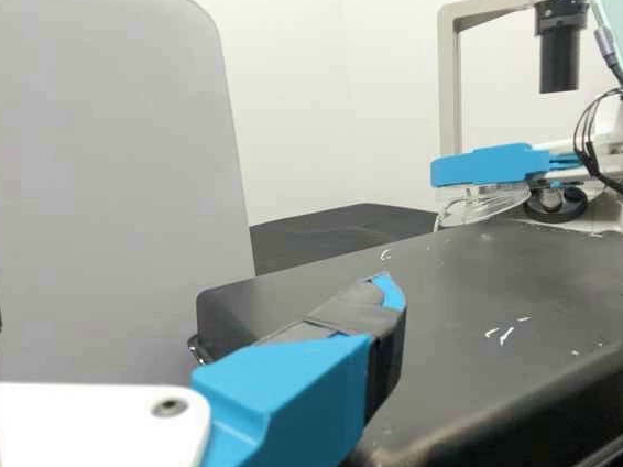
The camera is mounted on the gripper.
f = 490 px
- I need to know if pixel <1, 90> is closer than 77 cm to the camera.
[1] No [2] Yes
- [2] Yes
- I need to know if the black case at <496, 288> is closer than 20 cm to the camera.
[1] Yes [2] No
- [2] No
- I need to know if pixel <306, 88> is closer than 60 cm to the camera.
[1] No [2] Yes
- [1] No
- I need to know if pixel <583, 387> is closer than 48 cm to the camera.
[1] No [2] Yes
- [2] Yes
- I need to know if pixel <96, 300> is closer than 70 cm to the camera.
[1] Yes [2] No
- [1] Yes
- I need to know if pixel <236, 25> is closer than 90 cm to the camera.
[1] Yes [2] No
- [2] No
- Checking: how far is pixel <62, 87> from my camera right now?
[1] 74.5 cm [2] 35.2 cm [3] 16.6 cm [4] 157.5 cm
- [2] 35.2 cm
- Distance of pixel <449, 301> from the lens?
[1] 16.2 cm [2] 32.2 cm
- [2] 32.2 cm
